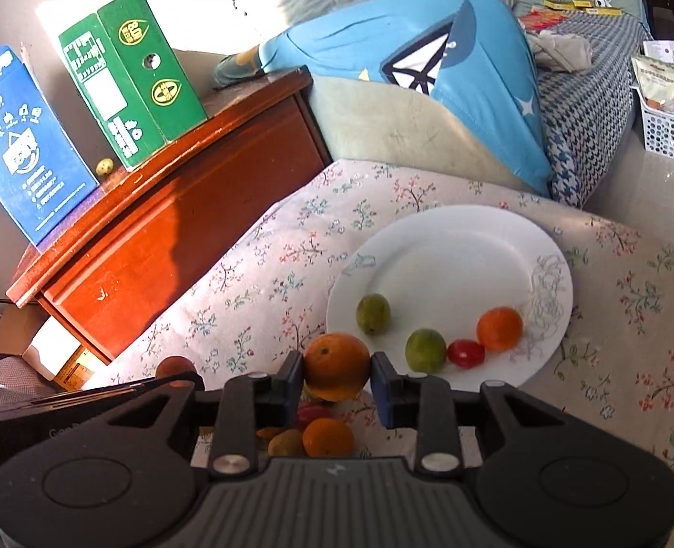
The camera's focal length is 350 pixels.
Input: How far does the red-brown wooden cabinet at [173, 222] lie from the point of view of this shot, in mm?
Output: Its depth is about 415 mm.
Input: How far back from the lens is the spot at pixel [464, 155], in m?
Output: 0.356 m from the camera.
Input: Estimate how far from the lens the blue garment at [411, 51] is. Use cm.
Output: It's 30.3 cm away.
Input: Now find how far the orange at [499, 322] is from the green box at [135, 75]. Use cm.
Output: Straight line: 42.3 cm.
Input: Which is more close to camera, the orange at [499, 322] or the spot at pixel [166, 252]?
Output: The closer one is the orange at [499, 322].
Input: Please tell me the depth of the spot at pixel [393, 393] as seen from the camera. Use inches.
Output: Depth: 3.9 in.
